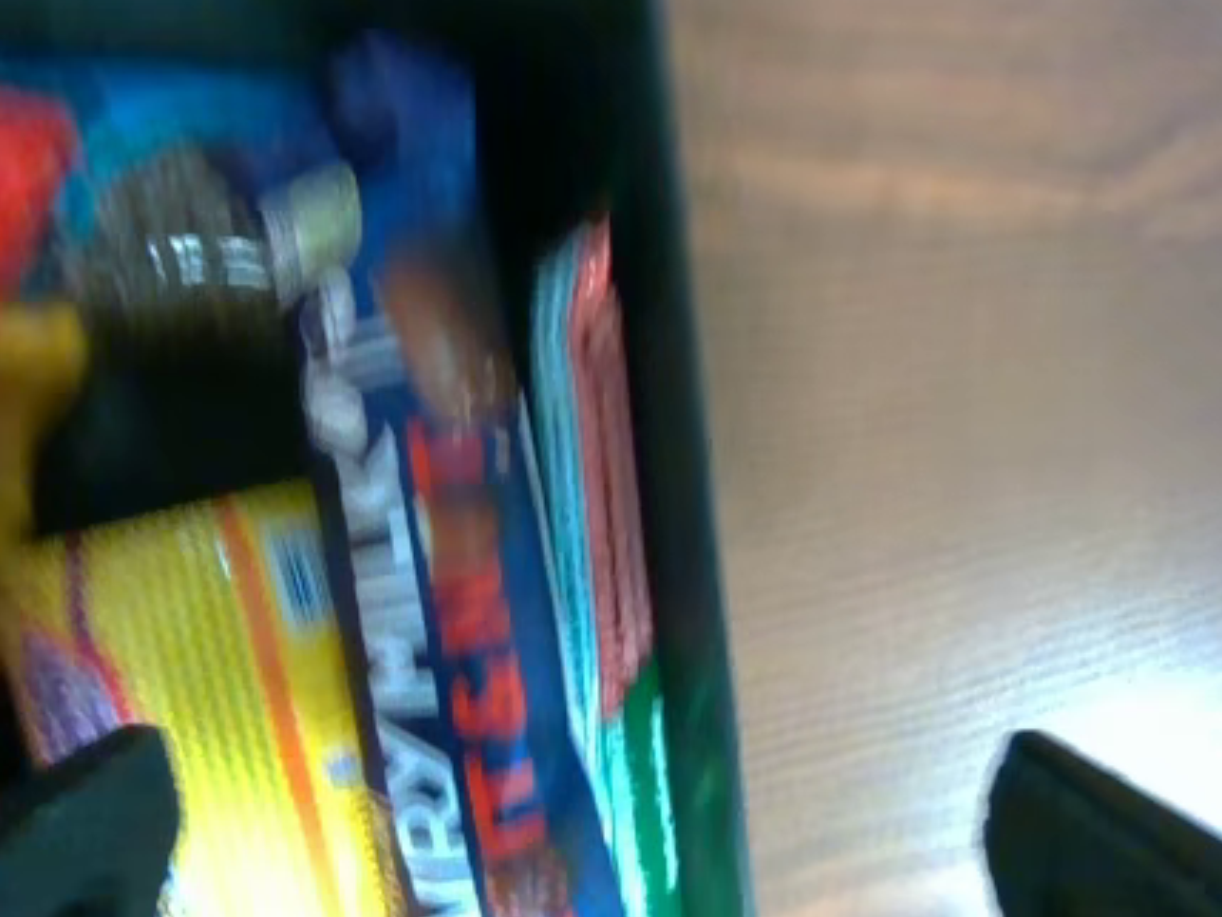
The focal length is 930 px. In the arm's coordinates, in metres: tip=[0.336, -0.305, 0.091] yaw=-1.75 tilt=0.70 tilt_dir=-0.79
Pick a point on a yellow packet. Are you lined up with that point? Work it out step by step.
Yellow packet: pixel (172, 633)
Where the gripper would land, going straight down: (480, 732)
Gap right in the image ≈ -0.036 m
Gap up in the image ≈ 0.012 m
Image right, in the arm's axes = (cos(yaw), sin(yaw)) = (cos(-1.75), sin(-1.75)) = (-0.178, -0.984)
Image up, in the arm's axes = (-sin(yaw), cos(yaw)) = (0.984, -0.178)
Move = gap right * image right + gap up * image up = -0.036 * (-0.178, -0.984) + 0.012 * (0.984, -0.178) = (0.018, 0.033) m
Goal = tip + move = (0.336, -0.305) + (0.018, 0.033) = (0.354, -0.272) m
Distance to move = sqrt(0.018^2 + 0.033^2) = 0.038 m
Lined up (within 0.02 m)? 0.038 >= 0.02, so no
